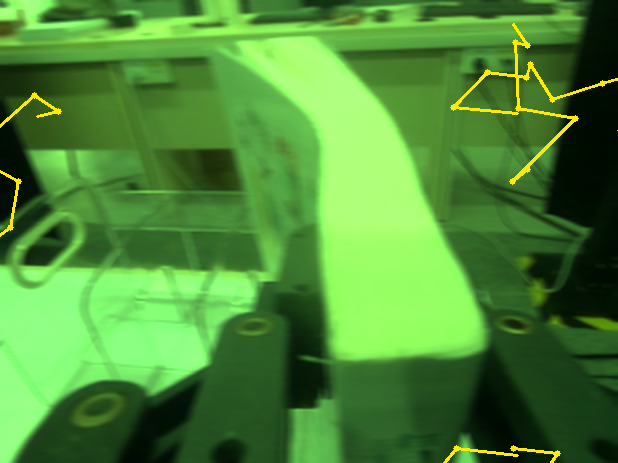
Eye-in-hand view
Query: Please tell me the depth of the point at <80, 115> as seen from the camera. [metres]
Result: about 1.68 m
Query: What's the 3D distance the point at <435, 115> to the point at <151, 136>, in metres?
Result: about 1.10 m
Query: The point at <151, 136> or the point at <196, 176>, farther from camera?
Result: the point at <196, 176>
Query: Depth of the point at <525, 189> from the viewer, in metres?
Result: about 1.84 m
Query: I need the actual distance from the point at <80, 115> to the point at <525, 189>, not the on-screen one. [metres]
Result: about 1.90 m
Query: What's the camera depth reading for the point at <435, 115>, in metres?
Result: about 1.47 m
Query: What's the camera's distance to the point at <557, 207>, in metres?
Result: about 1.34 m
